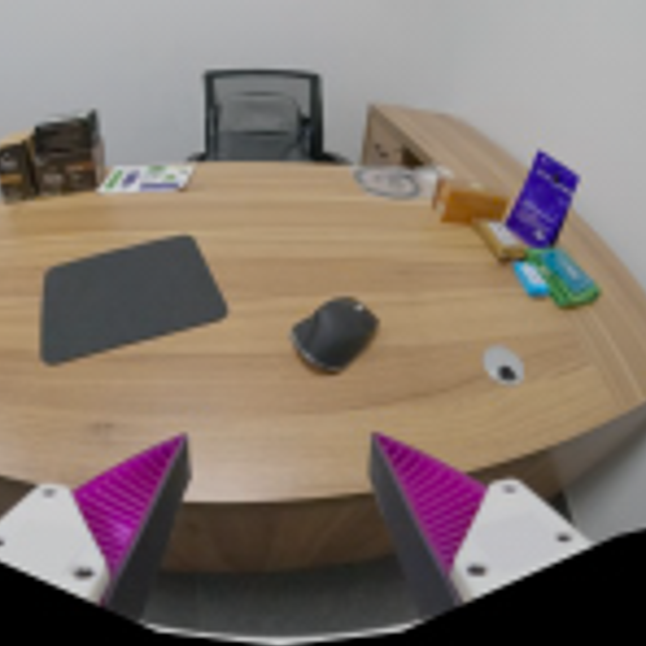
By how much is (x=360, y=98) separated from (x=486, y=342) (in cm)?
173.1

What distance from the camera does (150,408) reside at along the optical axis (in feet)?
1.215

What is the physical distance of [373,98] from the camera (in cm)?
176.7

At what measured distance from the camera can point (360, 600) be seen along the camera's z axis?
0.860 meters

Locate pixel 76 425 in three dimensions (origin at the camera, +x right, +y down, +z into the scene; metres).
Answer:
(-0.257, 0.114, 0.334)

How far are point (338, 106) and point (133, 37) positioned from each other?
3.717ft

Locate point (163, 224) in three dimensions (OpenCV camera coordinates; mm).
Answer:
(-276, -171, 611)

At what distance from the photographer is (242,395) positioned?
1.321 feet

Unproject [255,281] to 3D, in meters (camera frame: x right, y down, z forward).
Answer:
(-0.096, -0.059, 0.536)

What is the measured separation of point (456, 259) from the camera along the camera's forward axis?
64.9cm

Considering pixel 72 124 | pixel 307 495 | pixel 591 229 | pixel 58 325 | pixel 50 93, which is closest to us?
pixel 307 495

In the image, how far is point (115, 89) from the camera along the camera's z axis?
1.444m

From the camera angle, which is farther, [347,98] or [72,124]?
[347,98]

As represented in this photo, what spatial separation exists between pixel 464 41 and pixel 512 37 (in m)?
0.405

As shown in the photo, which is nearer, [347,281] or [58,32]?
[347,281]

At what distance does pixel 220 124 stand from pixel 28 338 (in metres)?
0.948

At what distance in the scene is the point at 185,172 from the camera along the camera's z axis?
75.8 cm

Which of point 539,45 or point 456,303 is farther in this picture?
point 539,45

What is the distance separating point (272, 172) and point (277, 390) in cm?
57.1

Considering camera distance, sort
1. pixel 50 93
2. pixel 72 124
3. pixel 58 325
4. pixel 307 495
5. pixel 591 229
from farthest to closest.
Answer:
1. pixel 50 93
2. pixel 591 229
3. pixel 72 124
4. pixel 58 325
5. pixel 307 495

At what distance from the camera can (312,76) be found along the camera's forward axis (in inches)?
46.43

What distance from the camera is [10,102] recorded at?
4.134ft

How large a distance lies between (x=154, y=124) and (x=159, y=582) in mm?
1996
